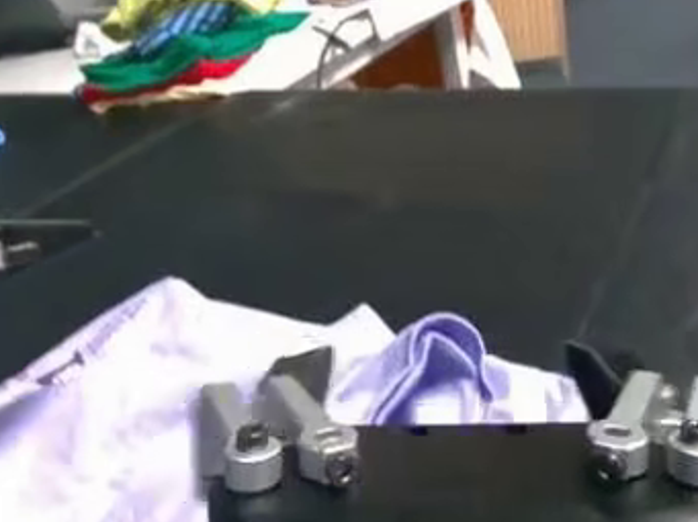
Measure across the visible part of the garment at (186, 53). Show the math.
True size: about 31.0 cm
Edges: (92, 83), (305, 17)
Size in the image = sqrt((305 - 92)^2 + (83 - 17)^2) = 223 px
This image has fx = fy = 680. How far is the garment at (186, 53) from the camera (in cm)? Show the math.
Depth = focal length * true size / size in the image = 680 * 31.0 / 223 = 94.5 cm
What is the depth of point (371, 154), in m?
0.550
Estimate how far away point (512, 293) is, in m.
0.355
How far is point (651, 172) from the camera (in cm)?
42.5
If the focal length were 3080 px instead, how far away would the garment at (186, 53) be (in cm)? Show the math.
Depth = focal length * true size / size in the image = 3080 * 31.0 / 223 = 428.2 cm
